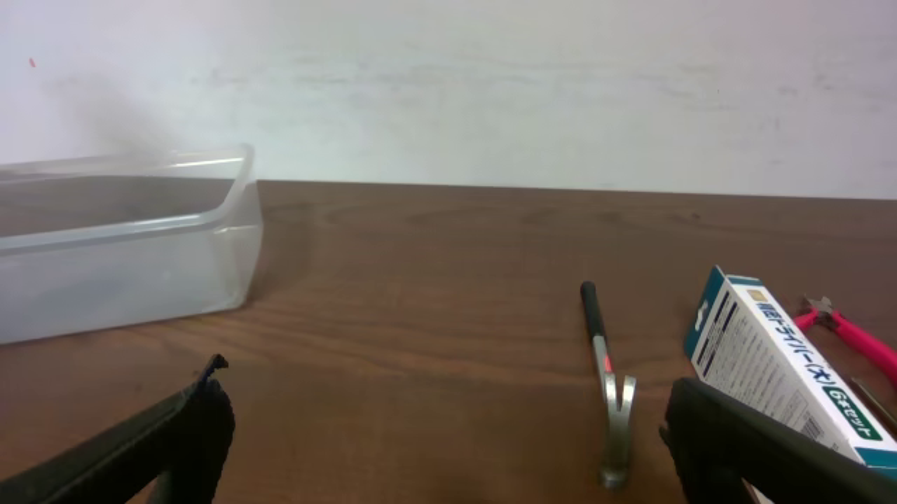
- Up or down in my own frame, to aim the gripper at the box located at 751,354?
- Down
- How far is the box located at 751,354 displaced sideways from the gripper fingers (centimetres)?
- Right: 17.6 centimetres
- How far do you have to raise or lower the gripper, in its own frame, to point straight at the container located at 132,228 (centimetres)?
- Down: 5.0 centimetres
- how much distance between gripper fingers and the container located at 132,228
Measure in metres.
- 0.326 metres
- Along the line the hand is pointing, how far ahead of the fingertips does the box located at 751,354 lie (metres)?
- 0.141 metres
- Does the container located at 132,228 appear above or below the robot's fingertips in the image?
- Above
